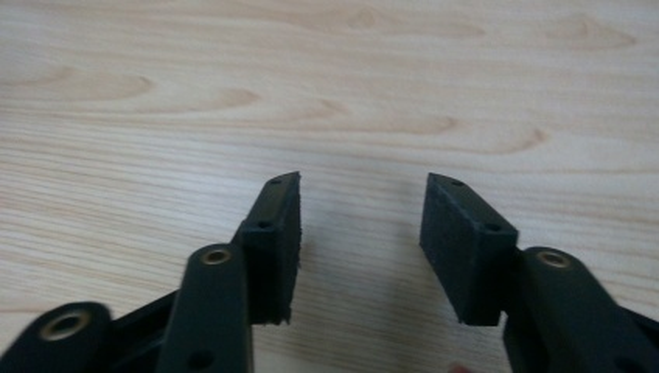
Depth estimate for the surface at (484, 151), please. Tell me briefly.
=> The camera sees the surface at (484, 151) at a depth of 13.1cm.
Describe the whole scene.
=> Two black gripper fingers reach in from the bottom of the view, held apart with nothing between them. Behind them is a pale surface with a wood-grain pattern that fills the background. A tiny reddish spot is just visible at the bottom edge.
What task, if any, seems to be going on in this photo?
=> No clear task is under way, as the open gripper is holding nothing.
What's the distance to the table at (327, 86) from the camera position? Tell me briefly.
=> Seen from the camera, the table at (327, 86) lies at a depth of 14.9cm.
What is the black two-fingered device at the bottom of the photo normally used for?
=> It is normally used for gripping and picking up objects.
